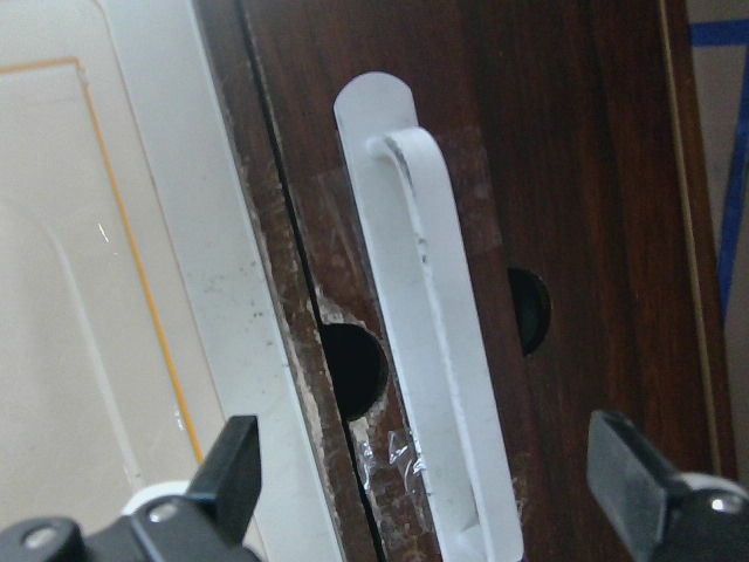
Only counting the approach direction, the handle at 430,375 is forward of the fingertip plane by 4.3 centimetres.
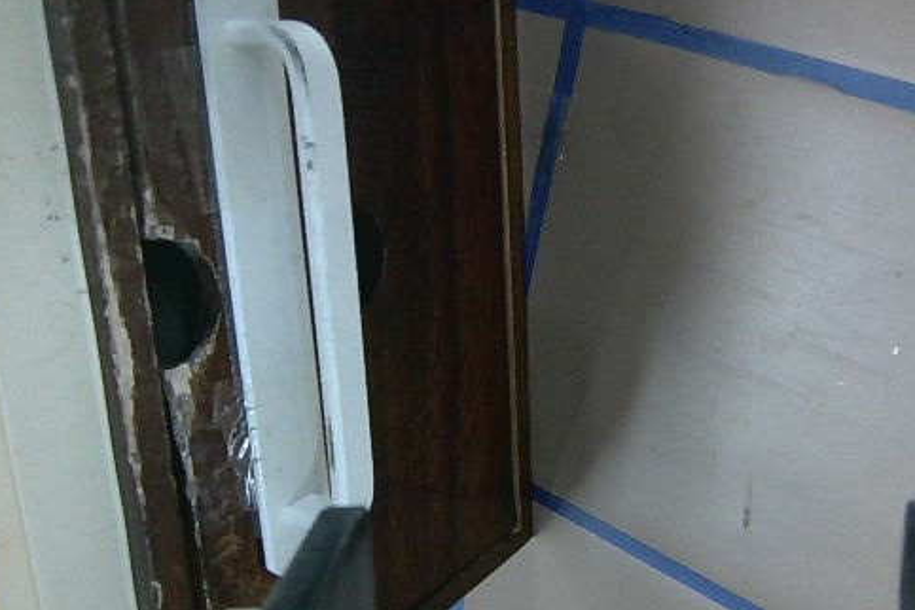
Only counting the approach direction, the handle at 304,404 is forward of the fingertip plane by 12.8 centimetres.
